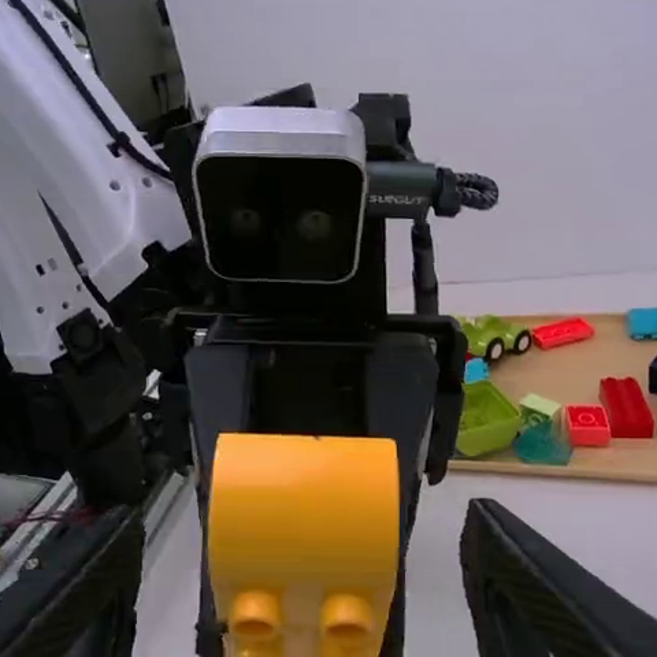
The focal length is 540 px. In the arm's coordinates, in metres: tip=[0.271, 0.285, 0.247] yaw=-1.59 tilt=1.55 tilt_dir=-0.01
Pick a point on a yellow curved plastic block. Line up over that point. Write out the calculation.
Yellow curved plastic block: at (304, 513)
Spot straight below the gripper: (306, 531)
Error right in the picture ≈ 0.001 m
Error up in the picture ≈ -0.005 m (measured in the arm's xy plane; from this camera angle, the point appears above the landing spot)
Picture right, in the arm's axes = (cos(yaw), sin(yaw)) = (cos(-1.59), sin(-1.59)) = (-0.019, -1.000)
Picture up, in the arm's axes = (-sin(yaw), cos(yaw)) = (1.000, -0.019)
Move = error right * picture right + error up * picture up = 0.001 * (-0.019, -1.000) + (-0.005) * (1.000, -0.019) = (-0.005, -0.001) m
Target = tip + move = (0.271, 0.285) + (-0.005, -0.001) = (0.266, 0.284) m
Distance to move = sqrt((-0.005)^2 + (-0.001)^2) = 0.005 m
Lined up to begin with (within 0.02 m)? 0.005 < 0.02, so yes
